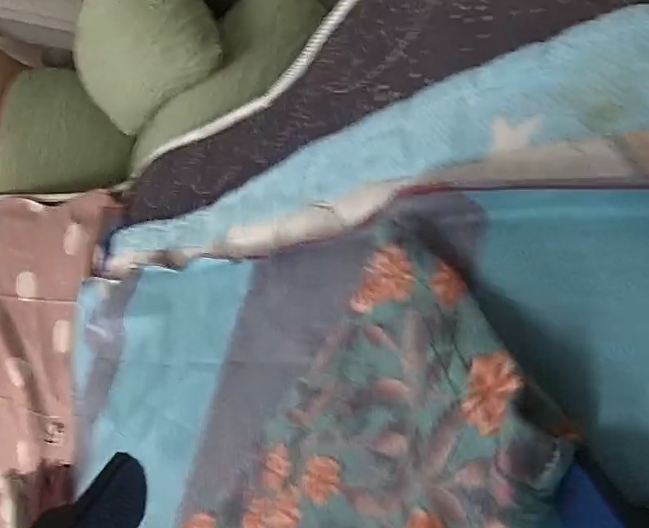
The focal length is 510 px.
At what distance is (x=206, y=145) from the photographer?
1.504 feet

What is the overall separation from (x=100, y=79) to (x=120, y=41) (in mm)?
178

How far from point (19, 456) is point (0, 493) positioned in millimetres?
173

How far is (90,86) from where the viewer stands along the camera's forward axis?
916mm

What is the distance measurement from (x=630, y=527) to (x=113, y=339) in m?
0.43

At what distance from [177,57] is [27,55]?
787 mm

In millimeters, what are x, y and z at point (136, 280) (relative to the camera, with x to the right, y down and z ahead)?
(-170, 12, 434)

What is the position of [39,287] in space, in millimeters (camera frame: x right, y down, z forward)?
(-638, 38, 1000)

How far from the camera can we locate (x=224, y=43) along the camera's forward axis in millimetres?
701

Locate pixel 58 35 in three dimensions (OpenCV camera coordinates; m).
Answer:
(-0.679, -0.598, 1.067)

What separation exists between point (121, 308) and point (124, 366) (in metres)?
0.08

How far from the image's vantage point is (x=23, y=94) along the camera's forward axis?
3.578 feet

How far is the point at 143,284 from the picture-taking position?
0.41 m

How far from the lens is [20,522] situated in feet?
1.44

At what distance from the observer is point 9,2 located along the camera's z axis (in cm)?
90.5

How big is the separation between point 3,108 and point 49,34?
0.22m

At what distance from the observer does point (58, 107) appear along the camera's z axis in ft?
3.60

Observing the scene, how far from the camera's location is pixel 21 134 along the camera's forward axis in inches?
42.36
